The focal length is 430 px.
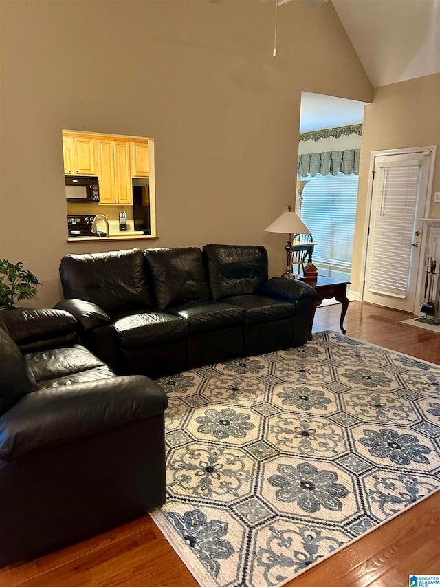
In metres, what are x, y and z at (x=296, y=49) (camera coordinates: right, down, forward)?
(0.86, -2.75, 4.90)

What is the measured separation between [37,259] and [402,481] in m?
3.20

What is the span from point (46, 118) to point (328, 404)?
3189 mm

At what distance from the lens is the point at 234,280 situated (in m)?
4.41

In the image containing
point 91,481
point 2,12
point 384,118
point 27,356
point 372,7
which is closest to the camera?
point 91,481

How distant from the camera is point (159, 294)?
12.8ft

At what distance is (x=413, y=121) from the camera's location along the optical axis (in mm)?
5332

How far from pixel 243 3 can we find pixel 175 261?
2.79 metres

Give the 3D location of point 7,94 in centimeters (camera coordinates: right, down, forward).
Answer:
(-167, -156, 342)

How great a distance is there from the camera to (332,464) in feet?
7.77

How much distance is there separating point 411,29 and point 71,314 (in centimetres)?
469

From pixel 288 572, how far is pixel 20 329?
2.05 m

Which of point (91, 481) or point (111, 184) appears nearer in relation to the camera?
point (91, 481)

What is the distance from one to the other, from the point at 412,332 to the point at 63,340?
3.73 meters

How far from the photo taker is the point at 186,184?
14.7 ft

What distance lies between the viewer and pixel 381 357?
4.00m

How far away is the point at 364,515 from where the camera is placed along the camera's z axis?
2.00 metres

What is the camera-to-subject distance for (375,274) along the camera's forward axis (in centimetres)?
602

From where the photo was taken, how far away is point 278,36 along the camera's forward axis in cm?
474

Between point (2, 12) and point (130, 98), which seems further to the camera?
point (130, 98)

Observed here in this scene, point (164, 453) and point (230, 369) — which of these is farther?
point (230, 369)

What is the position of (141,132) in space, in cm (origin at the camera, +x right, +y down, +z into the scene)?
(-73, -151, 409)

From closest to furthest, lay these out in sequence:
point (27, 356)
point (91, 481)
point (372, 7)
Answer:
1. point (91, 481)
2. point (27, 356)
3. point (372, 7)
